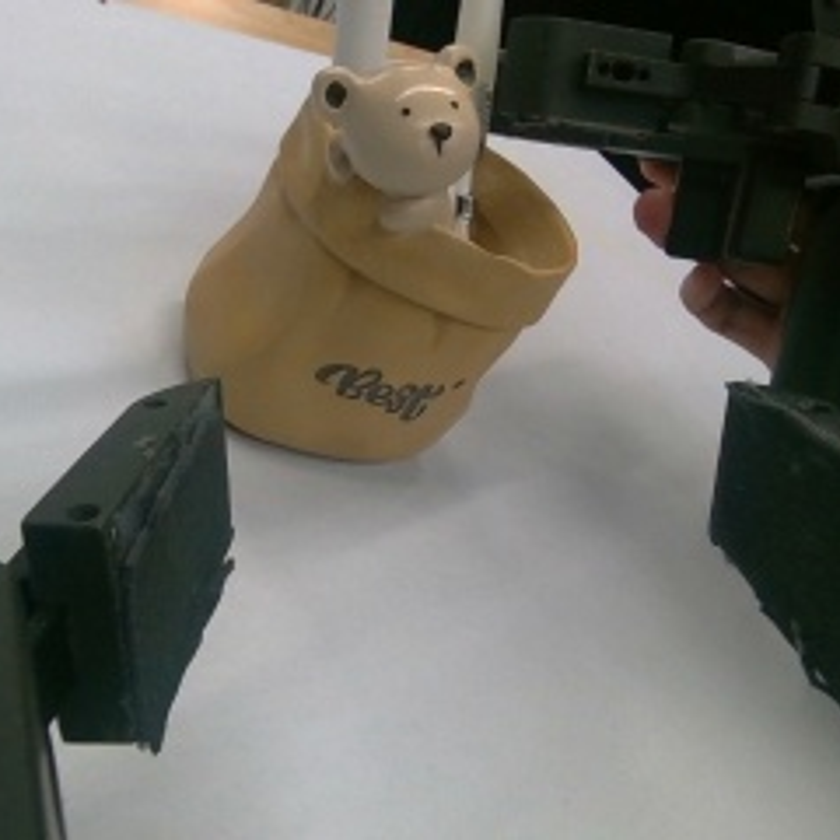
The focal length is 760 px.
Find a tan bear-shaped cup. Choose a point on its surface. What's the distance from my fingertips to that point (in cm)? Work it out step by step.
Where the fingertips would meet: pixel (464, 463), depth ≈ 11.2 cm
Tan bear-shaped cup: pixel (355, 306), depth ≈ 17.1 cm
Forward = object depth - fingertip depth = 17.1 - 11.2 = 5.9 cm
Right of the fingertips ≈ -1.9 cm
Down from the fingertips ≈ -3.2 cm
Straight-line distance = √(forward² + right² + down²) = √(5.9² + (-1.9)² + (-3.2)²) = 7.0 cm
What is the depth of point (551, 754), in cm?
18.1
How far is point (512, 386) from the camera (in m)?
0.293
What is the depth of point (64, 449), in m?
0.170
